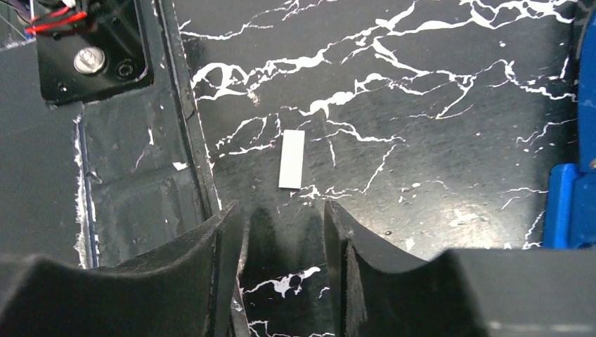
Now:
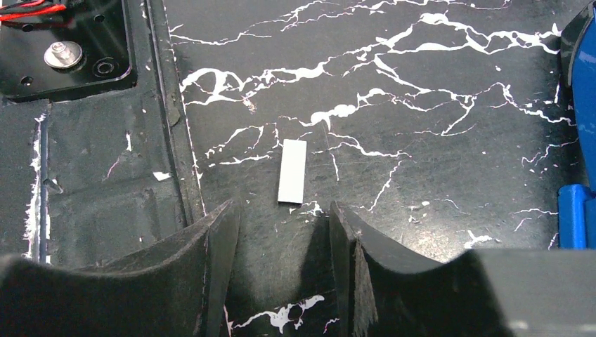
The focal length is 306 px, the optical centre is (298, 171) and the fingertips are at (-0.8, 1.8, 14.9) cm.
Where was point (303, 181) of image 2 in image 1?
[301, 169]
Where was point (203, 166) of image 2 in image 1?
[214, 157]
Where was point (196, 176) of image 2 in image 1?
[209, 165]
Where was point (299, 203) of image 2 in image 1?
[298, 189]
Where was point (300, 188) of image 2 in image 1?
[298, 176]
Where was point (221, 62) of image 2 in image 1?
[226, 56]
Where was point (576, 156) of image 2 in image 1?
[575, 133]
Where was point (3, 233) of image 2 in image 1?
[61, 217]
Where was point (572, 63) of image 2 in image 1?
[583, 34]
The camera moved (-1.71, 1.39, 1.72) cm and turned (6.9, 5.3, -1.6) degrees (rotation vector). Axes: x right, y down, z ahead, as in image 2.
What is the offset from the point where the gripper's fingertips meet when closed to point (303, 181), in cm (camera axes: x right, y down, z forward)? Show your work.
In image 1: (301, 169)
Lens distortion: small
Without the rotation = (301, 169) rotated by (-6.9, -5.3, 1.6) degrees = (272, 206)
Disparity in x = 272 - 303 = -31 px
Pixels from centre = 272 - 298 = -26 px
Depth = (focal length * move right - pixels from centre * move ahead) / disparity = (306 * (-1.71) - (-26) * 1.72) / (-31) = (-523.26 - (-44.72)) / (-31) = -478.54 / (-31) = 15.4 cm
Right of the camera = (x - centre x) * depth / focal length = (303 - 298) * 15.4 / 306 = 0.3 cm
Down from the camera = (y - centre y) * depth / focal length = (181 - 171) * 15.4 / 306 = 0.5 cm
From the fingertips = (right, down, depth) - fingertips = (0.3, 0.5, 15.4) - (-0.8, 1.8, 14.9) = (1.1, -1.3, 0.5) cm
Between the fingers? maybe
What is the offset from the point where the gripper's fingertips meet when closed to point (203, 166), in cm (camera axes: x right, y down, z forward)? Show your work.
In image 1: (214, 157)
Lens distortion: small
Without the rotation = (214, 157) rotated by (-6.9, -5.3, 1.6) degrees = (182, 191)
Disparity in y = 191 - 166 = 25 px
Pixels from centre = 191 - 171 = 20 px
Depth = (focal length * move down - pixels from centre * move ahead) / disparity = (306 * 1.39 - 20 * 1.72) / 25 = (425.34 - 34.4) / 25 = 390.94 / 25 = 15.6 cm
Right of the camera = (x - centre x) * depth / focal length = (203 - 298) * 15.6 / 306 = -4.8 cm
Down from the camera = (y - centre y) * depth / focal length = (166 - 171) * 15.6 / 306 = -0.3 cm
From the fingertips = (right, down, depth) - fingertips = (-4.8, -0.3, 15.6) - (-0.8, 1.8, 14.9) = (-4.0, -2.1, 0.7) cm
Between the fingers? no
